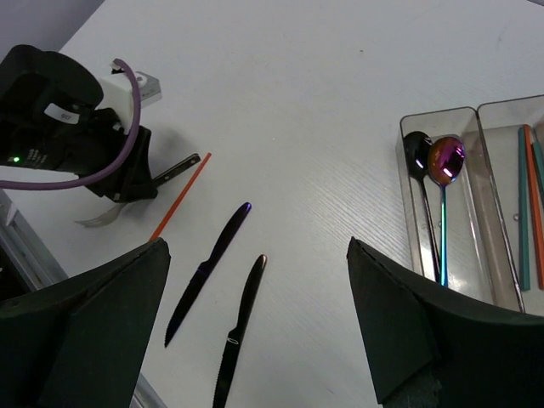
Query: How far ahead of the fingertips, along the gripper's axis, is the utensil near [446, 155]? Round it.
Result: around 21 cm
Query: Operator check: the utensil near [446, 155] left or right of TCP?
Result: right
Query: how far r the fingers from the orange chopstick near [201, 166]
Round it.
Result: around 36 cm
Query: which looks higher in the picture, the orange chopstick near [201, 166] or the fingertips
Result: the orange chopstick near [201, 166]
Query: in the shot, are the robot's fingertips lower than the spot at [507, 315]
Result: no
